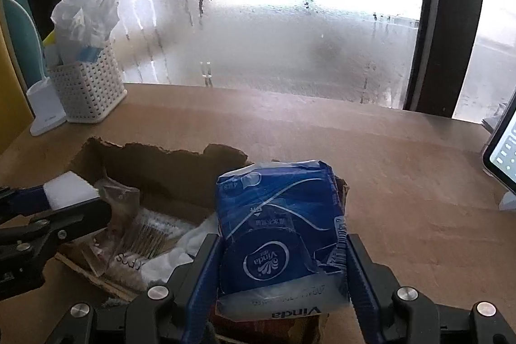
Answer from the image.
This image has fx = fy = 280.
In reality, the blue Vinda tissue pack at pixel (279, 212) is five centimetres wide.
